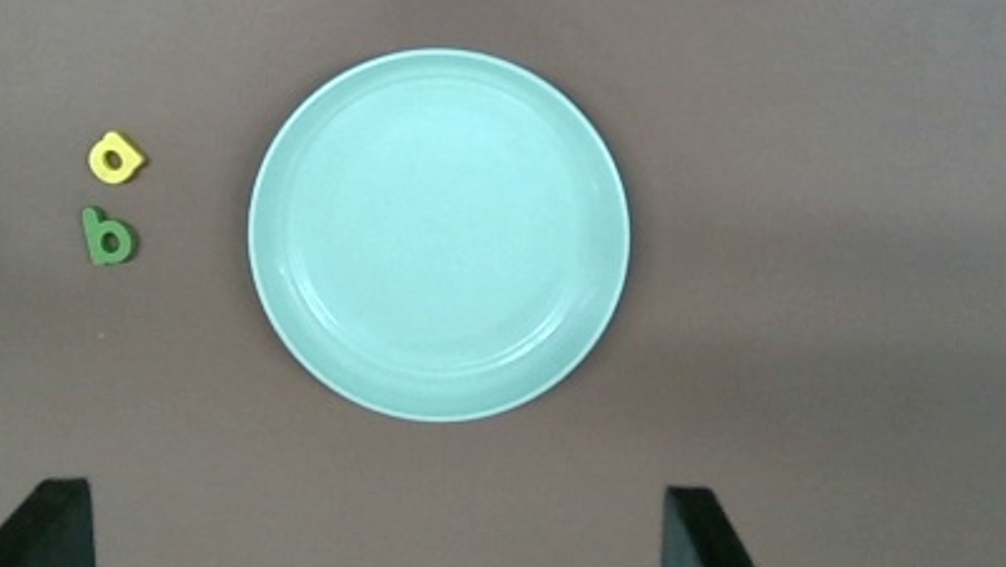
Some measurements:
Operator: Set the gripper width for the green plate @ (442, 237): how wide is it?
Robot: 20 centimeters.
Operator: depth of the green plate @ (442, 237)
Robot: 53 centimeters.
